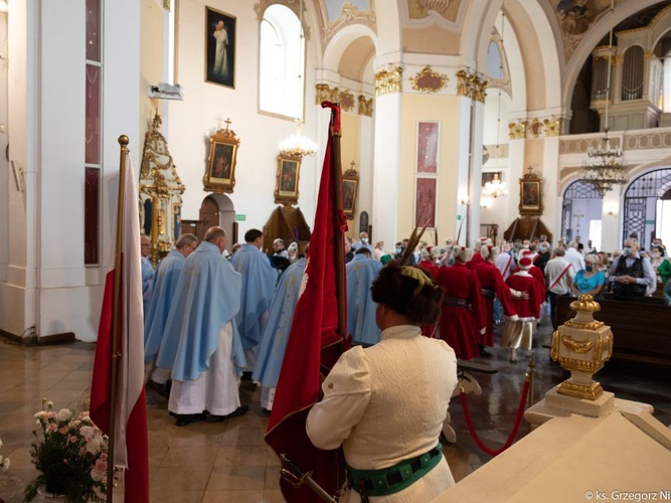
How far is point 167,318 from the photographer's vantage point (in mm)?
5365

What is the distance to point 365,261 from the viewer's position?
232 inches

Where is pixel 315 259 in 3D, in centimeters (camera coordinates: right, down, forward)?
(-8, 3, 223)

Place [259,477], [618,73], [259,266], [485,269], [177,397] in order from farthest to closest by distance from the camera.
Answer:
[618,73]
[485,269]
[259,266]
[177,397]
[259,477]

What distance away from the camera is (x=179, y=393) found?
4.93m

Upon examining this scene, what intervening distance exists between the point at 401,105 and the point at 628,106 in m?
11.2

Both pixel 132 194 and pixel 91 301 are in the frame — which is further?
pixel 91 301

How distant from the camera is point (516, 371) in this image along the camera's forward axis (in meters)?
7.27

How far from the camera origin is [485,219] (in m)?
22.5

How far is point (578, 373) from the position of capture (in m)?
2.39

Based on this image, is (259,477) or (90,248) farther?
(90,248)

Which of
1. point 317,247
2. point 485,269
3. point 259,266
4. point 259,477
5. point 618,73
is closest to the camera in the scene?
point 317,247

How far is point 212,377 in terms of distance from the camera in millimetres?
5082

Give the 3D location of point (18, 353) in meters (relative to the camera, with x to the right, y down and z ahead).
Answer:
(-4.23, 1.36, 7.25)

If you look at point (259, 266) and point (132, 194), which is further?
point (259, 266)

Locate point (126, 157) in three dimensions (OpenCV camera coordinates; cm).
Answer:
(-91, -41, 235)

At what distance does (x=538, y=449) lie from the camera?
78.7 inches

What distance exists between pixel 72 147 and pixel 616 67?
20144 millimetres

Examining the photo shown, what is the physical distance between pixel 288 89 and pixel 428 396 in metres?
16.5

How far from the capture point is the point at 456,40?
14.2 metres

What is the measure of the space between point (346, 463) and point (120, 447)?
1220 millimetres

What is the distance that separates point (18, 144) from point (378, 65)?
947 centimetres

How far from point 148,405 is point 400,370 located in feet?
14.3
